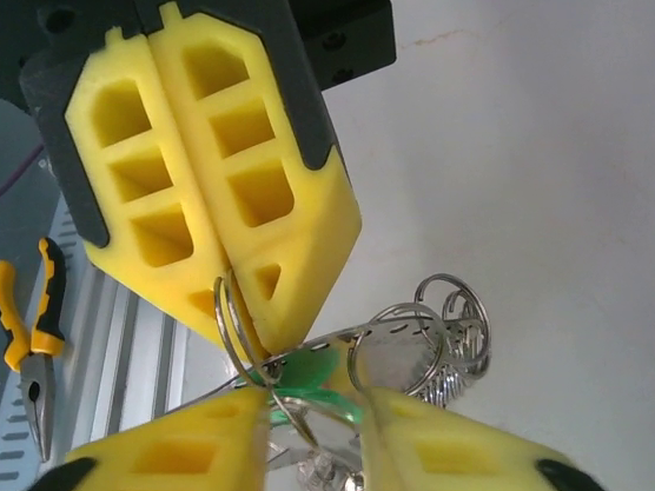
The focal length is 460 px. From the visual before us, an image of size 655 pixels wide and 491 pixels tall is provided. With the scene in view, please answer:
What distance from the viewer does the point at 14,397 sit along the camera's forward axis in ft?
0.973

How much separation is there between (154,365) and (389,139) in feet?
0.772

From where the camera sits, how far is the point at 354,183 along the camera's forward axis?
0.345 m

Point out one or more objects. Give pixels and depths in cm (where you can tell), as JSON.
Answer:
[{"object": "keys", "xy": [324, 478], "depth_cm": 24.3}, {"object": "green key tag", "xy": [315, 395], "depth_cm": 9.7}, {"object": "keyring", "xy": [225, 316]}]

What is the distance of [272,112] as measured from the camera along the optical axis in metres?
0.081

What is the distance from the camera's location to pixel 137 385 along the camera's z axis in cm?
28.9

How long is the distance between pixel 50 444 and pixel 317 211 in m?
0.274

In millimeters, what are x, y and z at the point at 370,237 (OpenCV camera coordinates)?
(29, -6, 318)

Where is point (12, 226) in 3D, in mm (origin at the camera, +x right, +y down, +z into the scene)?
(-262, -16, 372)

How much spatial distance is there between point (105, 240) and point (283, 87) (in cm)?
4.3

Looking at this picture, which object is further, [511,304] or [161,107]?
[511,304]

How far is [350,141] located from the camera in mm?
366

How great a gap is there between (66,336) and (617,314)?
0.350 metres

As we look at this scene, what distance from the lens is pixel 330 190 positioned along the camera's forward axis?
81 millimetres

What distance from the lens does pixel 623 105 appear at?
343 mm

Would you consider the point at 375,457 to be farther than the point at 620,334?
No

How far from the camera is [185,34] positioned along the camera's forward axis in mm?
82

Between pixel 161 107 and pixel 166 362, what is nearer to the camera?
pixel 161 107
